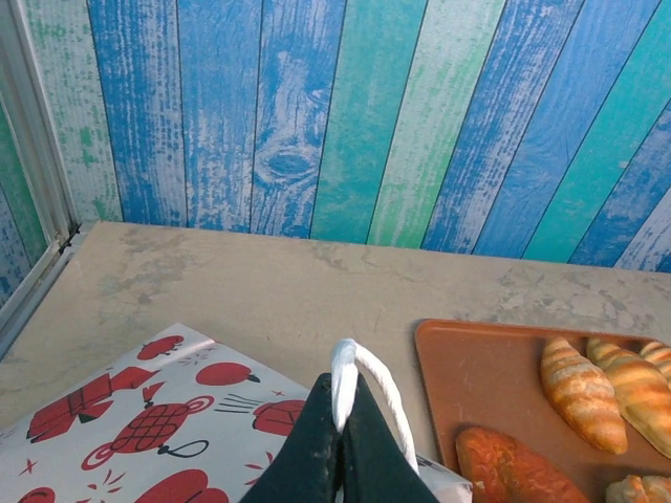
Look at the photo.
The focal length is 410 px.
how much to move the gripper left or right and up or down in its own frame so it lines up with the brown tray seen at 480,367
6.7 inches to the right; 10.8 inches down
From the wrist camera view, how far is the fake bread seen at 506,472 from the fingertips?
13.6 inches
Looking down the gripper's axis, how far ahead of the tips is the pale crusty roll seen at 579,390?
10.1 inches
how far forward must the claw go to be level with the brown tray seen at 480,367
12.1 inches
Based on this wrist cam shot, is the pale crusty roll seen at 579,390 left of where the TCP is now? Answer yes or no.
no
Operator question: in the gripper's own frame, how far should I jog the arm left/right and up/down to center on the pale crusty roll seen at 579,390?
10.3 inches to the right; 10.3 inches down
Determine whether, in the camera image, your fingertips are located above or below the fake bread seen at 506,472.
above
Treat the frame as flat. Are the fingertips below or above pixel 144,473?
above
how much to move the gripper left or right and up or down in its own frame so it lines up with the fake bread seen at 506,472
5.9 inches to the right; 10.5 inches down
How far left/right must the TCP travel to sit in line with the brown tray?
6.7 inches to the right
